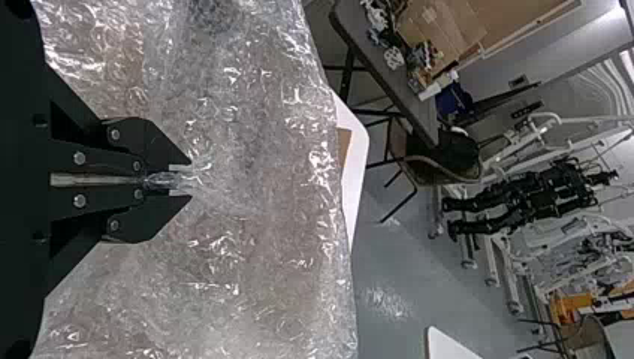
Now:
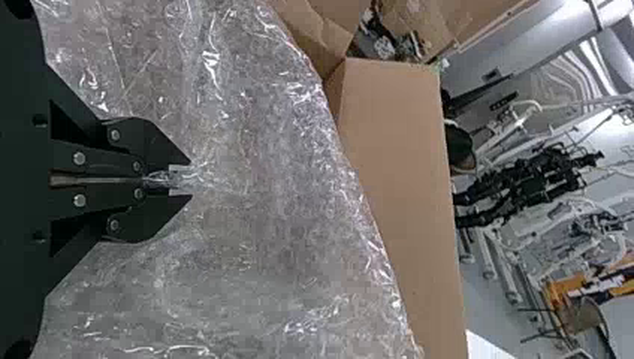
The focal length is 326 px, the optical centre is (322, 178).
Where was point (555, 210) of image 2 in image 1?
[569, 224]
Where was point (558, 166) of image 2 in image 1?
[570, 182]
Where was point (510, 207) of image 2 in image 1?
[518, 217]
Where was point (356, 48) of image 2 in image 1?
[364, 58]
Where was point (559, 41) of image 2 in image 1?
[597, 50]
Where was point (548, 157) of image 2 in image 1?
[559, 172]
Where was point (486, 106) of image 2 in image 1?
[508, 114]
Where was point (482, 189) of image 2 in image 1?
[490, 197]
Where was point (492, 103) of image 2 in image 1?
[514, 111]
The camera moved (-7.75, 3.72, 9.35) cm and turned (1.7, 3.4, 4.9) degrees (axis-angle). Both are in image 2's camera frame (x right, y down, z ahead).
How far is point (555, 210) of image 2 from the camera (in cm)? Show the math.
In image 1: (569, 224)
Lens distortion: small
Without the rotation = (569, 224) rotated by (-1.7, -3.4, -4.9) degrees = (544, 212)
Parallax in x = 544 - 555 = -11 px
Pixels from centre = 544 - 322 = 222 px
Depth = (focal length * move right - pixels from centre * move ahead) / parallax = (326 * (-7.75) - 222 * 9.35) / (-11) = (-2526.5 - 2075.7) / (-11) = -4602.2 / (-11) = 418.4 cm
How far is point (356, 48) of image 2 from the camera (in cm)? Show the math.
In image 1: (364, 58)
Lens distortion: small
Without the rotation = (364, 58) rotated by (-1.7, -3.4, -4.9) degrees = (334, 67)
Parallax in x = 334 - 356 = -22 px
Pixels from centre = 334 - 322 = 12 px
Depth = (focal length * move right - pixels from centre * move ahead) / parallax = (326 * (-7.75) - 12 * 9.35) / (-22) = (-2526.5 - 112.2) / (-22) = -2638.7 / (-22) = 119.9 cm
